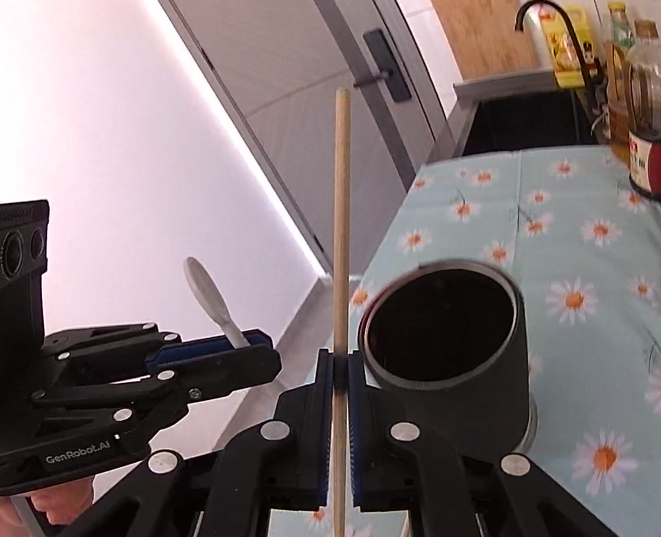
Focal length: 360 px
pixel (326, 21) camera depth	104.5 centimeters
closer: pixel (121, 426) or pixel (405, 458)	Pixel (405, 458)
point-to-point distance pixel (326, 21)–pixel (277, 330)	147.5 centimeters
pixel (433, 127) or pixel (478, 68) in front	Pixel (478, 68)
